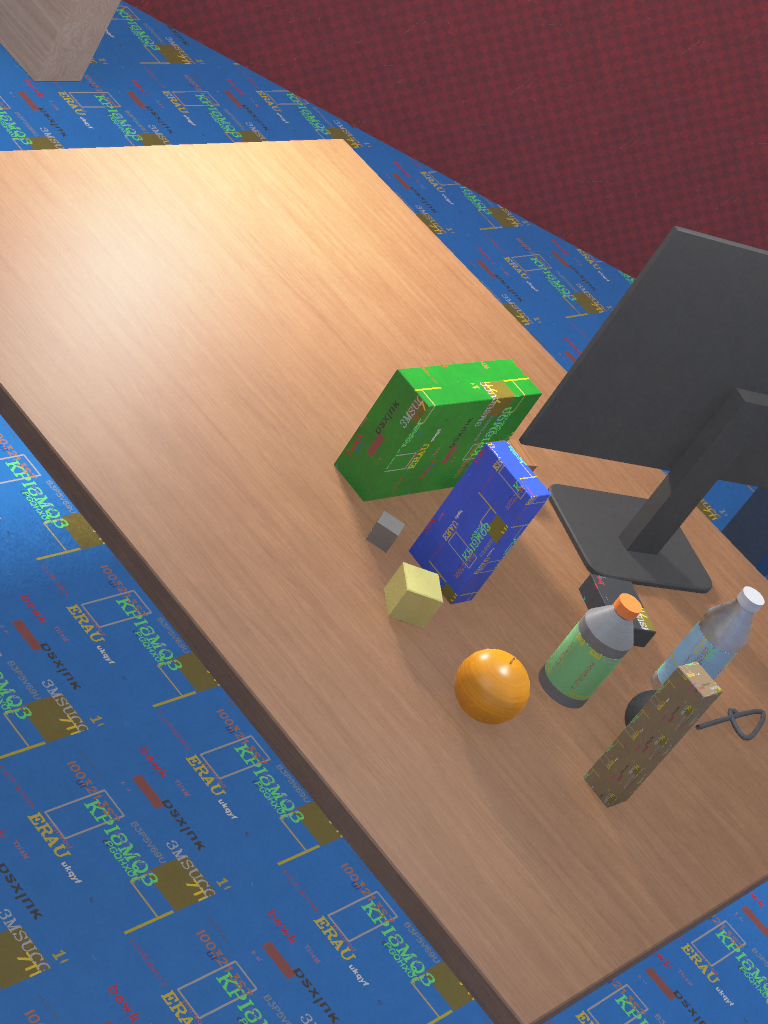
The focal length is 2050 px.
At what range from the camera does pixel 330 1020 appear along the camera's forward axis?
9.580 feet

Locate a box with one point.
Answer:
(479, 521)

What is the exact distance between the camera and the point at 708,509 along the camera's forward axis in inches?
180.77

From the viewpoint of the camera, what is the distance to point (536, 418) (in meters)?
2.479

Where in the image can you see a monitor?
(666,406)

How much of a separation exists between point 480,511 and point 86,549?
1197mm

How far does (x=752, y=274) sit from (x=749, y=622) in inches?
16.17

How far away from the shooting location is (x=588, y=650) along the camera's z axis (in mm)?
2337

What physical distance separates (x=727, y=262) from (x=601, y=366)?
0.628 feet

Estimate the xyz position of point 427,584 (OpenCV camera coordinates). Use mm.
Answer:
(49, 82, 2335)

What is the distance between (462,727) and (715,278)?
23.96 inches

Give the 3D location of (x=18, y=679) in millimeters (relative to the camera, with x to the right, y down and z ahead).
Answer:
(-552, 253, 3100)

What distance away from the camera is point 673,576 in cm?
270.2

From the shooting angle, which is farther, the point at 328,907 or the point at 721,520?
the point at 721,520

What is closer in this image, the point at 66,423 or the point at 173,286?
the point at 66,423

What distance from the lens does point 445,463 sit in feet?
8.326

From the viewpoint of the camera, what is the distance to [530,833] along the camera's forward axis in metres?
2.183

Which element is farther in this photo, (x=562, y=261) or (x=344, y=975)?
(x=562, y=261)

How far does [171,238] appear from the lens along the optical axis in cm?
270.0
